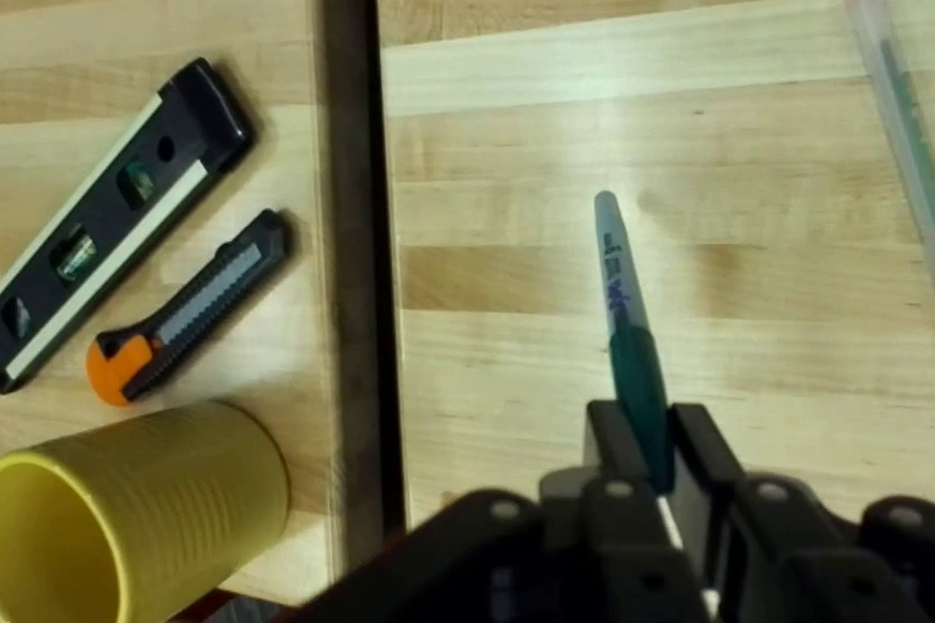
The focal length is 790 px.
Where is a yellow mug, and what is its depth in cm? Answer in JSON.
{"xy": [112, 518], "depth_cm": 28.2}
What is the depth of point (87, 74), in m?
0.379
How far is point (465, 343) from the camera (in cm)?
33.3
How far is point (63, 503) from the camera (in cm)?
33.3
